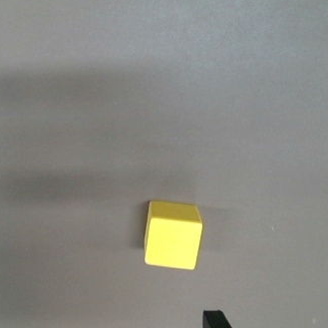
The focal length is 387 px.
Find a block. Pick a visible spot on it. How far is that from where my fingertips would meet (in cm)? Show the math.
Where the fingertips would meet: pixel (89, 318), depth ≈ 16.4 cm
Block: pixel (172, 234), depth ≈ 37.1 cm
Ahead = object depth - fingertip depth = 37.1 - 16.4 = 20.7 cm
Right of the fingertips ≈ 6.6 cm
Down from the fingertips ≈ -0.5 cm
Total distance = √(ahead² + right² + down²) = √(20.7² + 6.6² + (-0.5)²) = 21.7 cm
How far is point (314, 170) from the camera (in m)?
0.390
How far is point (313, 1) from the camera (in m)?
0.344
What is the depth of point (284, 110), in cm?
37.4
